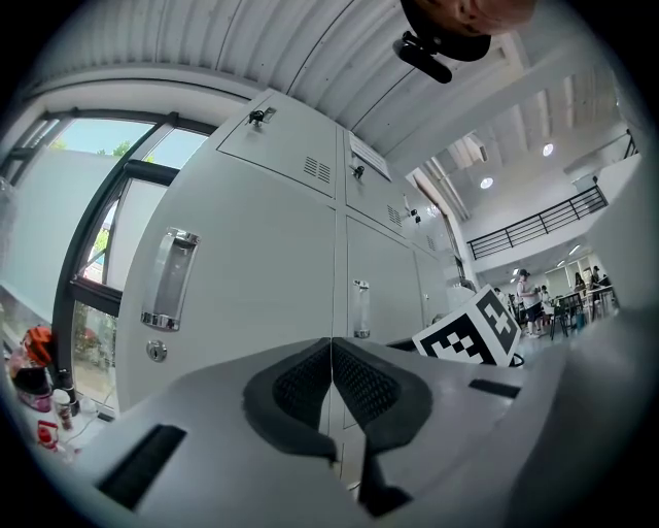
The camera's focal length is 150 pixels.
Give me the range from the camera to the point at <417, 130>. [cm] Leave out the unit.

117.0

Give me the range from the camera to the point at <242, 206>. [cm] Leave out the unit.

20.8

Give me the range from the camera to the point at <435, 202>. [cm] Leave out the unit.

426.6

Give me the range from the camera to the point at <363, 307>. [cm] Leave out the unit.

28.2

